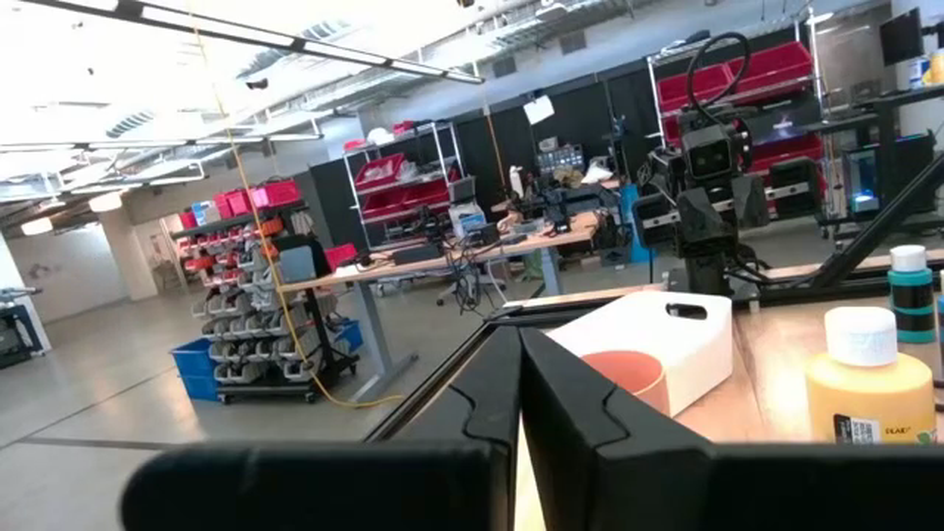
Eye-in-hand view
Question: To reach the yellow bottle at (x=870, y=388), how far do I go left or right, up or down, forward or back?
(A) 0.174 meters to the right; 0.072 meters up; 0.093 meters forward (B) 0.174 meters to the right; 0.072 meters down; 0.093 meters forward (C) 0.174 meters to the left; 0.072 meters down; 0.093 meters forward (D) 0.174 meters to the left; 0.072 meters up; 0.093 meters forward
Answer: (B)

Question: I need the distance between the fingertips and the white cap at (x=860, y=326).
(A) 0.444 meters (B) 0.210 meters (C) 0.305 meters
Answer: (B)

Question: gripper pushed 0.4 meters where it points... still short of the cup at (x=630, y=368)?
(A) No (B) Yes
Answer: (A)

